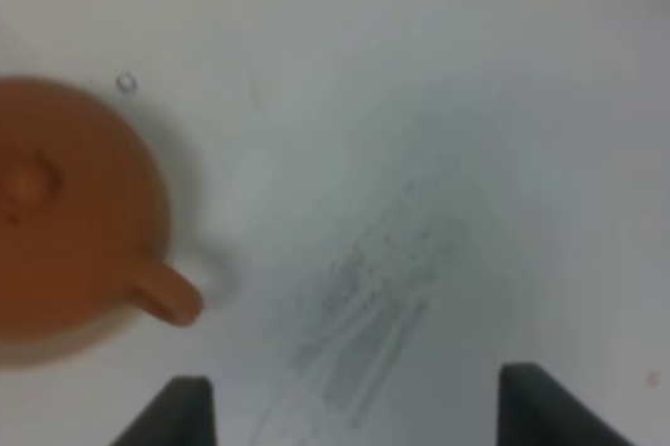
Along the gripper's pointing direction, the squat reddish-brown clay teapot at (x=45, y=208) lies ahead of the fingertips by 11 cm.
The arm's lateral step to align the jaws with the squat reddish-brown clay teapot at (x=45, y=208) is 8 cm to the left.
